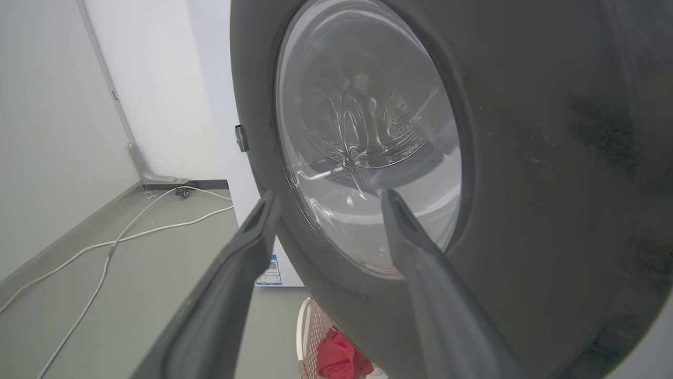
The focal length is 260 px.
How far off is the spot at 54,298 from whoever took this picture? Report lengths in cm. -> 70.5 centimetres.
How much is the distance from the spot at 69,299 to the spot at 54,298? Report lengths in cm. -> 5.0 centimetres
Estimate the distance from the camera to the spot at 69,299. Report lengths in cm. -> 70.6 centimetres, roughly.
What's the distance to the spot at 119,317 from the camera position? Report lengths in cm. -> 65.5 centimetres from the camera.
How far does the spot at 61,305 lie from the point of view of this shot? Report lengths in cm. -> Approximately 68.6 centimetres.
